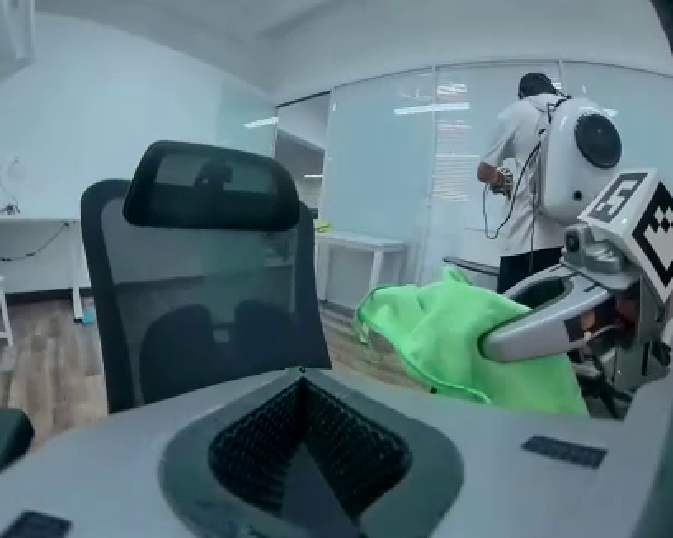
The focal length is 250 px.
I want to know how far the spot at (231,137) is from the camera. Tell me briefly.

Looks like 246 cm.

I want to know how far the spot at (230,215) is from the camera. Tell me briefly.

Looks like 48 cm.

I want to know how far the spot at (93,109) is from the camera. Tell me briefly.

Looks like 123 cm.

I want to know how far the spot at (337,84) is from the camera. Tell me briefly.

Looks like 232 cm.

